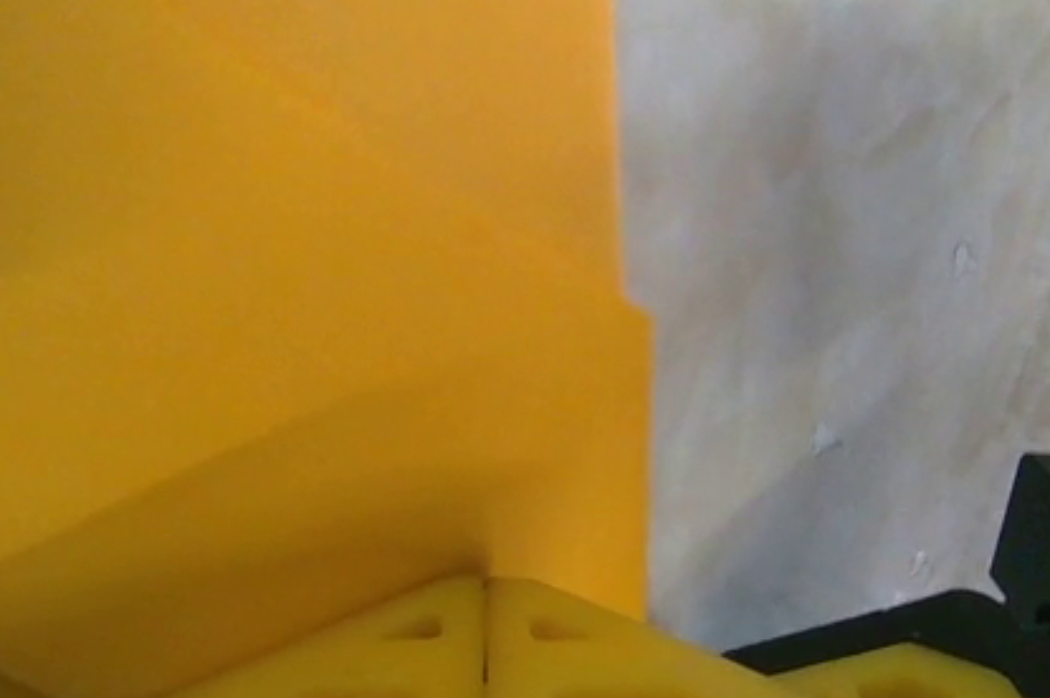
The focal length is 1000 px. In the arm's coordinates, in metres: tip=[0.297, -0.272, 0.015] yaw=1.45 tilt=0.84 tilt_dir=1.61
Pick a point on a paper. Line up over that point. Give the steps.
Paper: at (193, 29)
Where the gripper would land: (472, 619)
Error right in the image ≈ -0.025 m
Error up in the image ≈ 0.057 m
Image right, in the arm's axes = (cos(yaw), sin(yaw)) = (cos(1.45), sin(1.45)) = (0.121, 0.993)
Image up, in the arm's axes = (-sin(yaw), cos(yaw)) = (-0.993, 0.121)
Move = error right × image right + error up × image up = -0.025 × (0.121, 0.993) + 0.057 × (-0.993, 0.121) = (-0.060, -0.018) m
Target = tip + move = (0.297, -0.272) + (-0.060, -0.018) = (0.237, -0.290) m
Distance to move = √((-0.060)² + (-0.018)²) = 0.063 m
Lined up before moving (within 0.02 m)? 0.063 ≥ 0.02, so no
